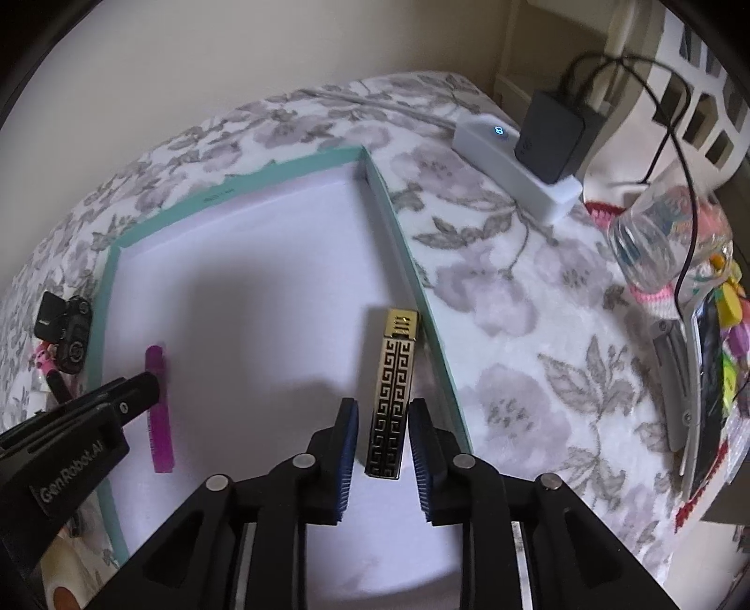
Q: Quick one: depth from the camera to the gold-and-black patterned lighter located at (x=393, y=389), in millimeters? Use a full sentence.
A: Seen from the camera, the gold-and-black patterned lighter located at (x=393, y=389) lies at a depth of 127mm.
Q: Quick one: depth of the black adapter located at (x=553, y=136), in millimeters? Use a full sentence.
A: Seen from the camera, the black adapter located at (x=553, y=136) lies at a depth of 130mm.
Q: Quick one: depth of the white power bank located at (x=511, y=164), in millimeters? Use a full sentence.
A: Seen from the camera, the white power bank located at (x=511, y=164) lies at a depth of 176mm.
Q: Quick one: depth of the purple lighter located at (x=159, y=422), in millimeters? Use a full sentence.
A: Seen from the camera, the purple lighter located at (x=159, y=422) lies at a depth of 130mm.
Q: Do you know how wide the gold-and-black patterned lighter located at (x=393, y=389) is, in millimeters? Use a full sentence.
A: The physical width of the gold-and-black patterned lighter located at (x=393, y=389) comes out to 15mm.
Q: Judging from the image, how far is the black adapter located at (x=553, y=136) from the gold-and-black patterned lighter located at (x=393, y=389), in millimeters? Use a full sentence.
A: Measured point to point, the black adapter located at (x=553, y=136) and the gold-and-black patterned lighter located at (x=393, y=389) are 185mm apart.
